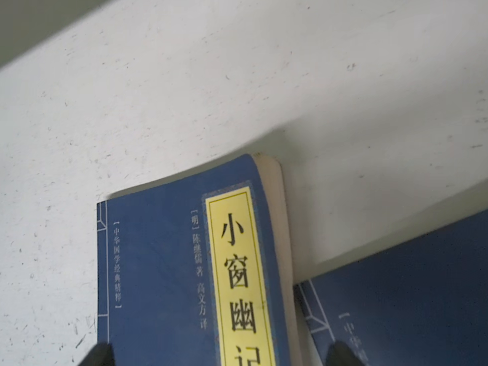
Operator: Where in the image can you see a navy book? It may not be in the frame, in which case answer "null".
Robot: (173, 286)
